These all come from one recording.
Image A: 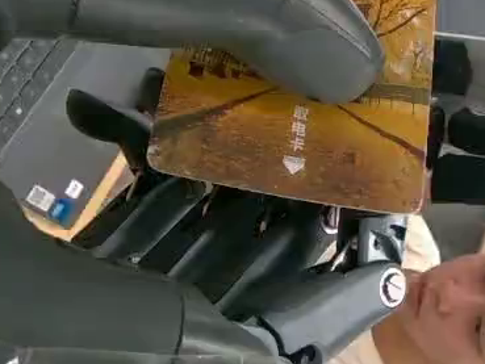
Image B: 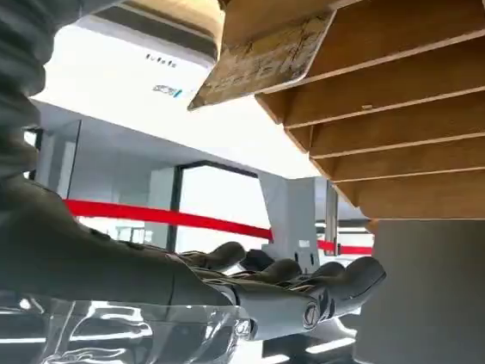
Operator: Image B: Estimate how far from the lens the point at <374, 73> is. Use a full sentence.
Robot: From the lens, the point at <374, 73> is about 16 cm away.
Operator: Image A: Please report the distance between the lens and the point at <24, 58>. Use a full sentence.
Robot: The point at <24, 58> has a depth from the camera of 51 cm.
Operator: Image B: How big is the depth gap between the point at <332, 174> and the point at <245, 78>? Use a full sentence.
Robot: From the viewpoint, the point at <332, 174> is farther than the point at <245, 78> by approximately 9 cm.
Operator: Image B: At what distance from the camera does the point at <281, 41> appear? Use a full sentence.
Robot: The point at <281, 41> lies at roughly 13 cm from the camera.
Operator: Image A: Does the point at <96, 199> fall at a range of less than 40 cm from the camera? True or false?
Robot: False
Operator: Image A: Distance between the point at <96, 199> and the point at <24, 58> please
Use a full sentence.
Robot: The vector from the point at <96, 199> to the point at <24, 58> has a length of 16 cm.
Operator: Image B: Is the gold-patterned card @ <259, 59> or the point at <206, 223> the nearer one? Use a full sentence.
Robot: The gold-patterned card @ <259, 59> and the point at <206, 223> differ in depth, and the closer of them is the gold-patterned card @ <259, 59>.
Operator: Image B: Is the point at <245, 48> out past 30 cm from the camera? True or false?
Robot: False
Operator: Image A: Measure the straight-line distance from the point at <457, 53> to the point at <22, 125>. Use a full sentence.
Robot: The 3D distance between the point at <457, 53> and the point at <22, 125> comes to 286 cm.
